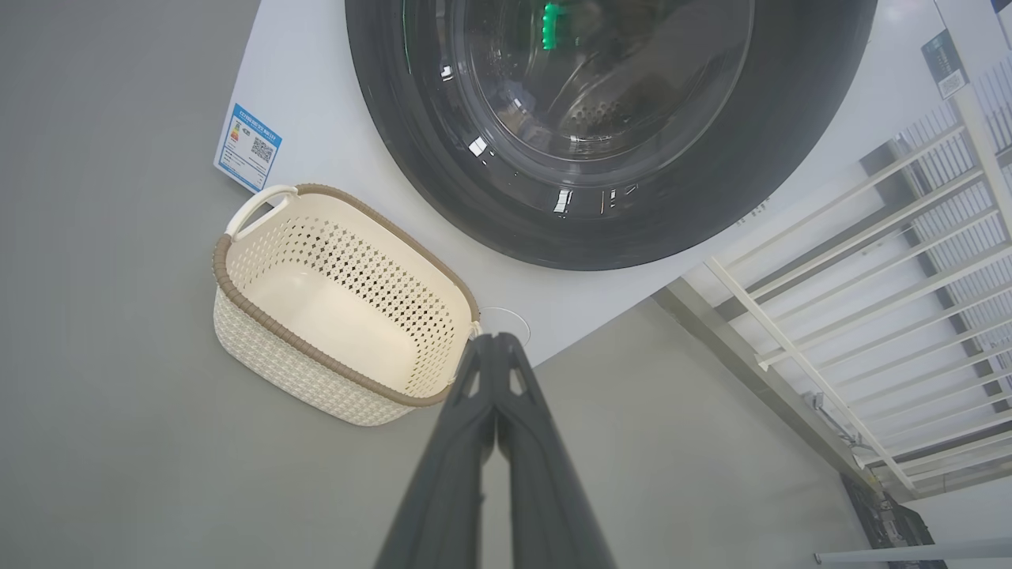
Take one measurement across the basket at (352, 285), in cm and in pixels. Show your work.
Real size ≈ 23.8 cm
Edges: (283, 390), (393, 225)
Size in pixels = √((393 - 283)² + (390 - 225)²) = 198 px
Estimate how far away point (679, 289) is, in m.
1.518
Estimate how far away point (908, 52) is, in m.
0.334
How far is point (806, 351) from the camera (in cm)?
159.0
